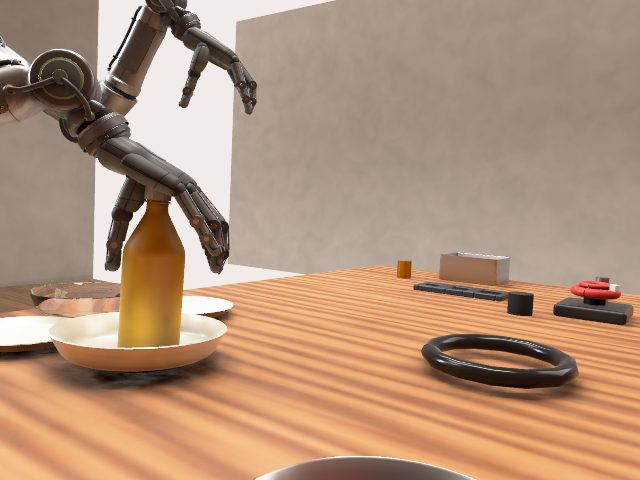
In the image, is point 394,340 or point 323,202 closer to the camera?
point 394,340

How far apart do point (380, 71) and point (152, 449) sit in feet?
25.793

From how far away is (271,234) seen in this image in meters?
9.072

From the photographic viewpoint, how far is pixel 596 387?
2.279ft

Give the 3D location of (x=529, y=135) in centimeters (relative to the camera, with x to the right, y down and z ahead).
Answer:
(255.4, -127.4, 665.8)

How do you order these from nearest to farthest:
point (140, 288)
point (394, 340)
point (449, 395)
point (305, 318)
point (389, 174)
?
point (449, 395)
point (140, 288)
point (394, 340)
point (305, 318)
point (389, 174)

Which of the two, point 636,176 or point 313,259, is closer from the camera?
point 636,176

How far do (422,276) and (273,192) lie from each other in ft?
24.214

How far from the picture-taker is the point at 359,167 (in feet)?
26.443

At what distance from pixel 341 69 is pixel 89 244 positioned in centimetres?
437.1

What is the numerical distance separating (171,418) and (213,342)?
5.93 inches

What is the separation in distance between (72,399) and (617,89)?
6.842 metres

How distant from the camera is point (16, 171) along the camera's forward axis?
20.714 feet

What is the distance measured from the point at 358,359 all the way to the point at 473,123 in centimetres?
678.2

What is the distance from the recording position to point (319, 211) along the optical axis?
27.876ft

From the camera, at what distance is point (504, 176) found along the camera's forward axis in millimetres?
6843

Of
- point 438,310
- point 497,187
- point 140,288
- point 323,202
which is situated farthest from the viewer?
point 323,202

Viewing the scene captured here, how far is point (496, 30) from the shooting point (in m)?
6.857

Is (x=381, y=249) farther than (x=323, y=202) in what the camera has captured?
No

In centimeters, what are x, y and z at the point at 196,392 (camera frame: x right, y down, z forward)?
(-13.8, 17.0, 61.0)

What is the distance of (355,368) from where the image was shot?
729mm

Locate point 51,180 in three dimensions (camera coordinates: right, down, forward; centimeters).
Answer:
(-327.3, -72.5, 665.7)

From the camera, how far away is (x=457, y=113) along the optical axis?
7176 millimetres
